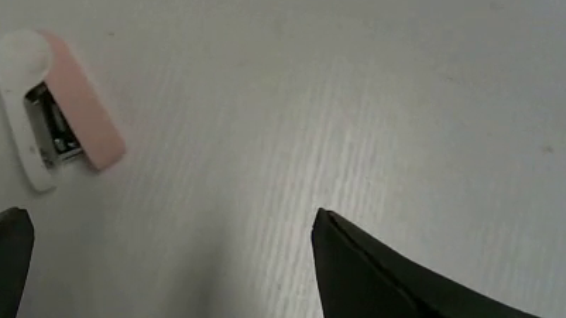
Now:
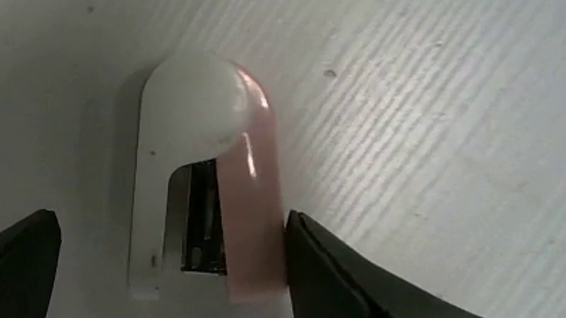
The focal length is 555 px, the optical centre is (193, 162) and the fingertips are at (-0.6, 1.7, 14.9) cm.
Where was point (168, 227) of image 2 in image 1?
[35, 132]
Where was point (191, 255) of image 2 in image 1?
[56, 144]
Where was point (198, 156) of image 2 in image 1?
[33, 83]
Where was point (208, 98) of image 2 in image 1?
[24, 48]
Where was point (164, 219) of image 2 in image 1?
[30, 128]
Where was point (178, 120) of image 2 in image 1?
[13, 66]
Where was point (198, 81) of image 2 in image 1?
[17, 42]
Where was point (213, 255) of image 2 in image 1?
[69, 139]
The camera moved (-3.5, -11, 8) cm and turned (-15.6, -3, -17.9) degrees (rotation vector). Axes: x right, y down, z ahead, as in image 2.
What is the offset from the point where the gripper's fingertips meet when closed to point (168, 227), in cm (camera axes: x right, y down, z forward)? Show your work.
Match in image 1: (35, 132)
Lens distortion: small
With the camera's turn undone = (35, 132) rotated by (15.6, 3, 17.9) degrees = (98, -68)
Shift in y = -68 − 227 = -295 px
Pixels from centre = -68 − 162 = -230 px
Depth = (focal length × move down − pixels from centre × move ahead) / shift = (555 × (-11) − (-230) × 8) / (-295) = (-6105 − (-1840)) / (-295) = -4265 / (-295) = 14.5 cm
Right of the camera = (x − centre x) × depth / focal length = (168 − 193) × 14.5 / 555 = -0.7 cm
Down from the camera = (y − centre y) × depth / focal length = (227 − 162) × 14.5 / 555 = 1.7 cm
From the fingertips = (right, down, depth) − fingertips = (-0.7, 1.7, 14.5) − (-0.6, 1.7, 14.9) = (-0.1, 0.0, -0.4) cm
Between the fingers? yes
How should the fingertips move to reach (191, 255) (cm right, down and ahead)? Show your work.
Match in image 1: (56, 144)
Lens distortion: small
With the camera's turn undone = (56, 144) rotated by (15.6, 3, 17.9) degrees = (116, -49)
Shift in y = -49 − 255 = -304 px
Pixels from centre = -49 − 162 = -211 px
Depth = (focal length × move down − pixels from centre × move ahead) / shift = (555 × (-11) − (-211) × 8) / (-304) = (-6105 − (-1688)) / (-304) = -4417 / (-304) = 14.5 cm
Right of the camera = (x − centre x) × depth / focal length = (191 − 193) × 14.5 / 555 = -0.1 cm
Down from the camera = (y − centre y) × depth / focal length = (255 − 162) × 14.5 / 555 = 2.4 cm
From the fingertips = (right, down, depth) − fingertips = (-0.1, 2.4, 14.5) − (-0.6, 1.7, 14.9) = (0.5, 0.7, -0.4) cm
Between the fingers? yes
